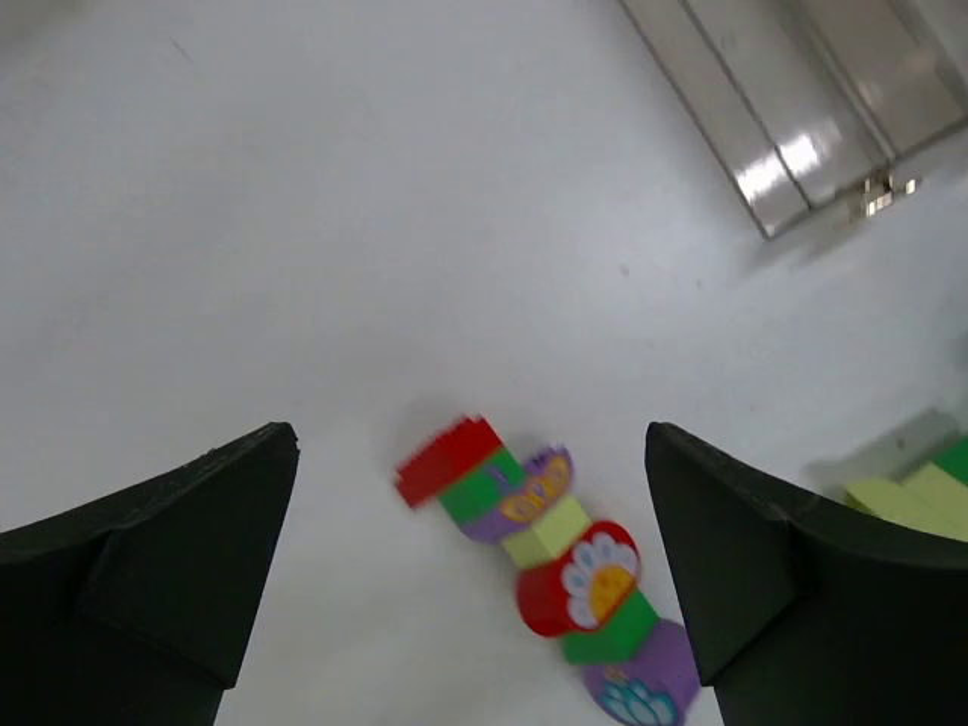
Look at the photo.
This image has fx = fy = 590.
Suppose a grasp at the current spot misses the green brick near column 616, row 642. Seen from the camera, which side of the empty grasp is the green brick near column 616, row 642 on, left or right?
right
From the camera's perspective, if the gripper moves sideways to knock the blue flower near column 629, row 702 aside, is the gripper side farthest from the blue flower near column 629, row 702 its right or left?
left
